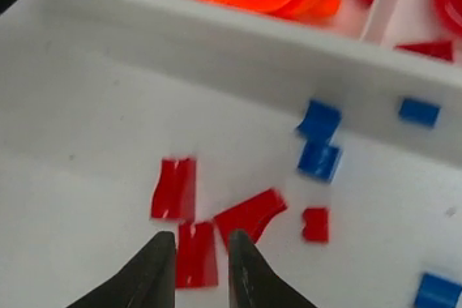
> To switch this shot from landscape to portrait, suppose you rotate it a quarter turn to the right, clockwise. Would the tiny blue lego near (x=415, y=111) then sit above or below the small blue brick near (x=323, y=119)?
below
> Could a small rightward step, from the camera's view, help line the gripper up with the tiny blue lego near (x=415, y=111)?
yes
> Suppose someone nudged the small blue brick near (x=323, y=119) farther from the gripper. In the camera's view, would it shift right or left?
right
